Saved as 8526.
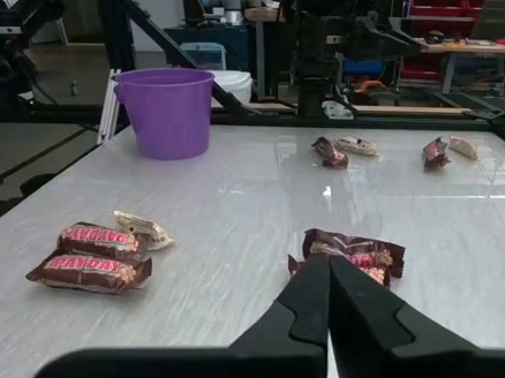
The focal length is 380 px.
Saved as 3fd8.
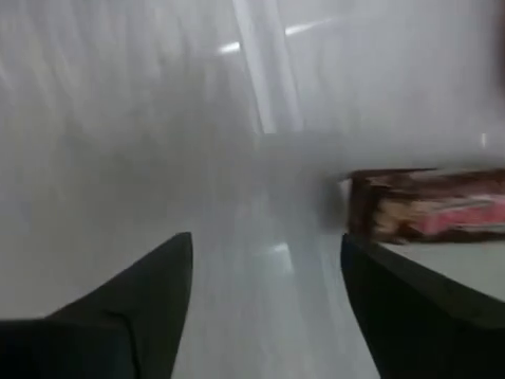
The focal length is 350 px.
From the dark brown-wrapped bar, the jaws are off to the left as seen in the photo.
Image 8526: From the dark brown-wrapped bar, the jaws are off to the right as seen in the photo.
